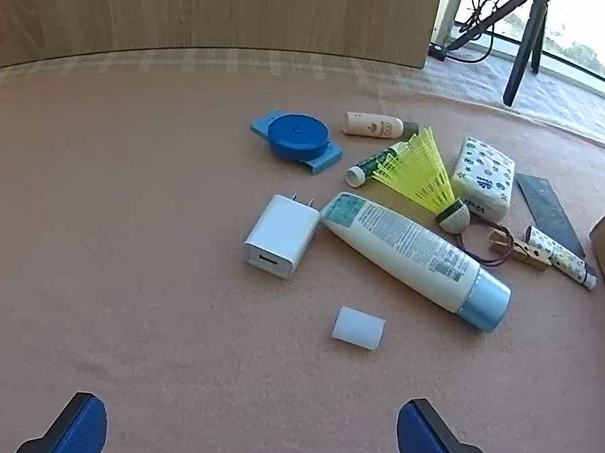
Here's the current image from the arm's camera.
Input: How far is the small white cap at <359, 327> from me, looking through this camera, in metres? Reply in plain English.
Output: From where the picture was taken, the small white cap at <359, 327> is about 0.244 m away.
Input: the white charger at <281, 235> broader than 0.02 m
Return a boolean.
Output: True
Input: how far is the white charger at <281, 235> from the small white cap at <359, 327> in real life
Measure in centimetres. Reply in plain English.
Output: The small white cap at <359, 327> and the white charger at <281, 235> sit about 7.5 cm from each other.
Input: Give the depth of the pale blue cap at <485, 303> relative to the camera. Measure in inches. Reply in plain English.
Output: Measured from the camera, the pale blue cap at <485, 303> is 9.4 in away.
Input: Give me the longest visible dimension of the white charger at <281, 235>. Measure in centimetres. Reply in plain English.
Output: In the real world, the longest dimension of the white charger at <281, 235> is about 5.2 cm.
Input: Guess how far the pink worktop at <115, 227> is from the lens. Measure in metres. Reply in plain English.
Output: From the lens, the pink worktop at <115, 227> is about 0.288 m away.
